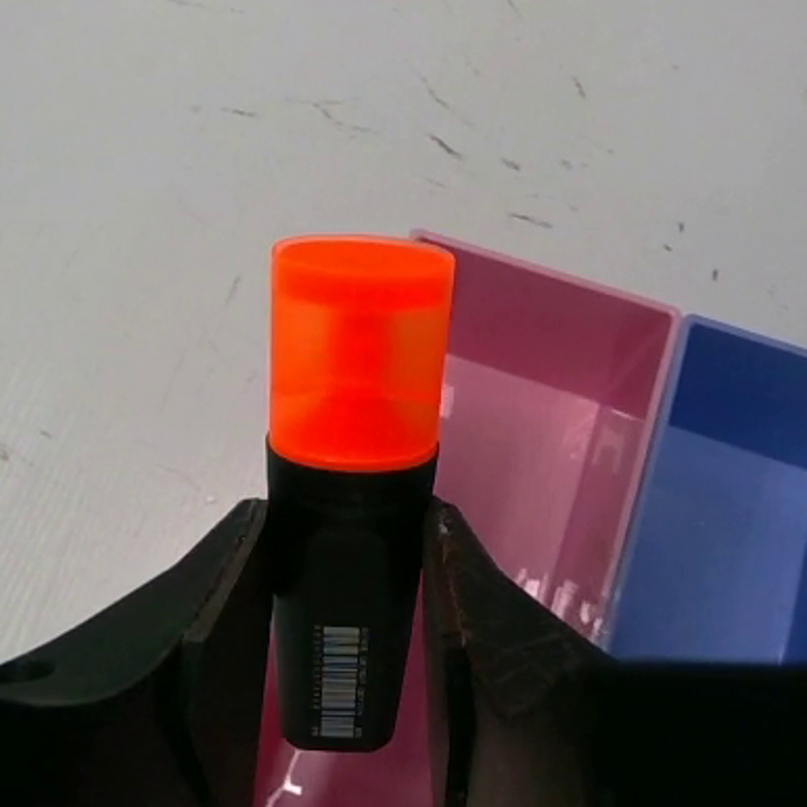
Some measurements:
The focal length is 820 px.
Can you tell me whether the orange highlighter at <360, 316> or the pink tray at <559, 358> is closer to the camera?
Closer: the orange highlighter

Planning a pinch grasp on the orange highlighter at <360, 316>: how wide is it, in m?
About 0.026 meters, judging by the image.

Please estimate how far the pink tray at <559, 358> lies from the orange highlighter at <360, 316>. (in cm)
I get 15.0 centimeters.

